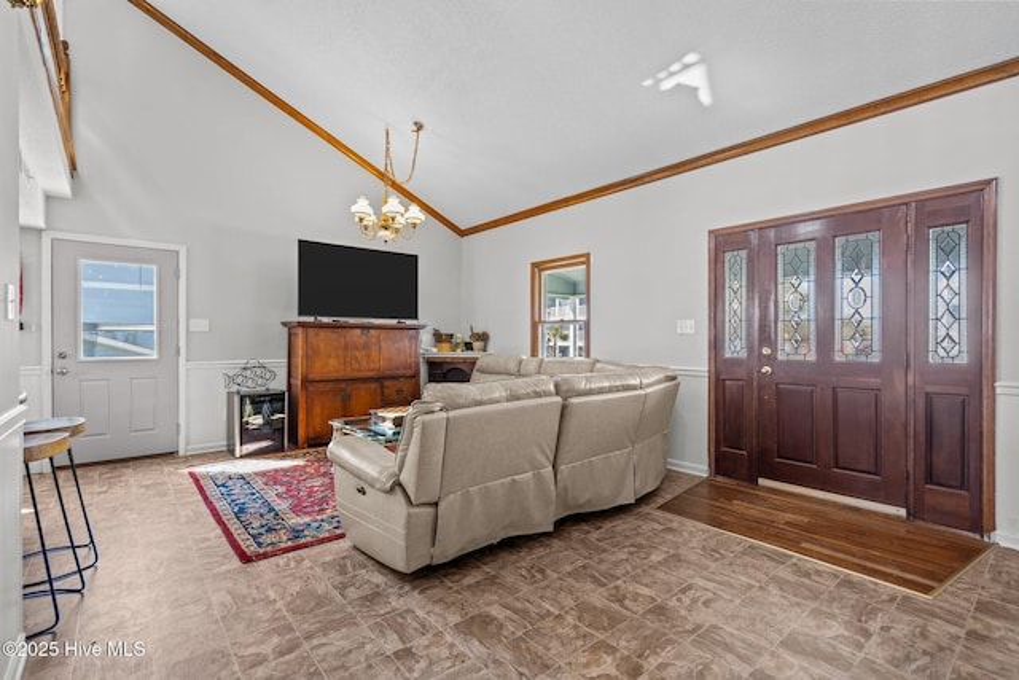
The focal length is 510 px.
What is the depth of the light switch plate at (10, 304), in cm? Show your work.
Opposite edges: (10, 283), (12, 321)
Actual size ≈ 12.9 cm
Size in the image = √((12 − 10)² + (321 − 283)²) = 38 px
Depth = focal length × actual size / size in the image = 510 × 12.9 / 38 = 173.1 cm
